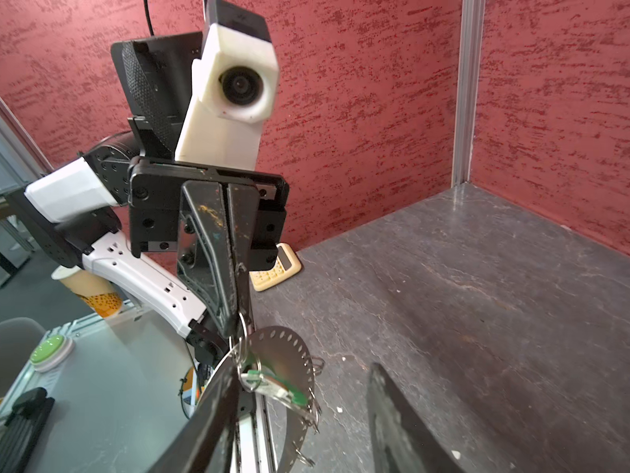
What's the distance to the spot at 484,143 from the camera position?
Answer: ~76.2 cm
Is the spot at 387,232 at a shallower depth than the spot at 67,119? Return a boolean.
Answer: False
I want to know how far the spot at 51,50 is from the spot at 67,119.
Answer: ~11.3 cm
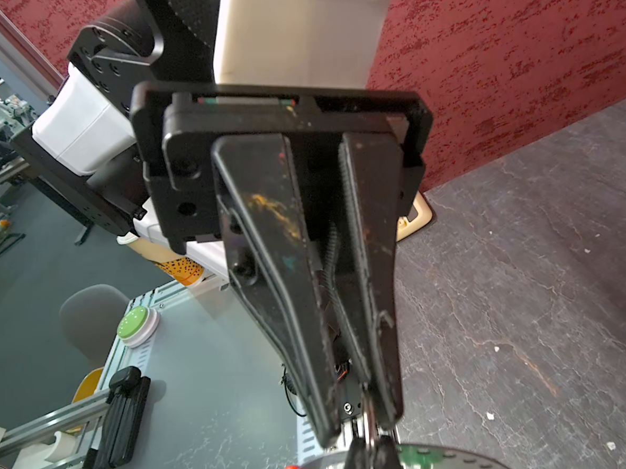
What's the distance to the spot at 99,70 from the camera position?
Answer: ~22.3 cm
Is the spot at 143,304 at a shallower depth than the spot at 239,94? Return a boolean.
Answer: False
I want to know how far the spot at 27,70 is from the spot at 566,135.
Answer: ~85.2 cm
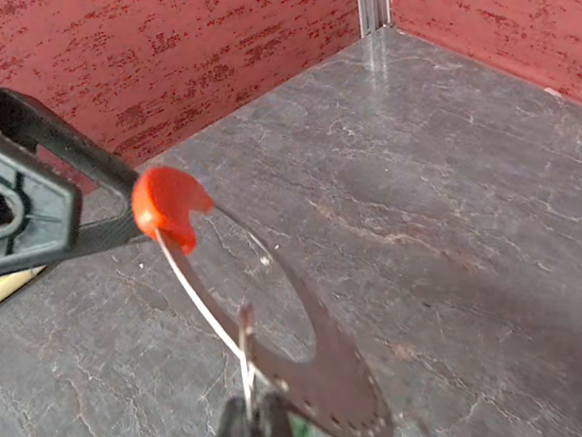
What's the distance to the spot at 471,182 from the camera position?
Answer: ~56.9 cm
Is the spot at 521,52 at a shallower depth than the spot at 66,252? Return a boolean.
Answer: False
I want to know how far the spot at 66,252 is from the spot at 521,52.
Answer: ~68.2 cm
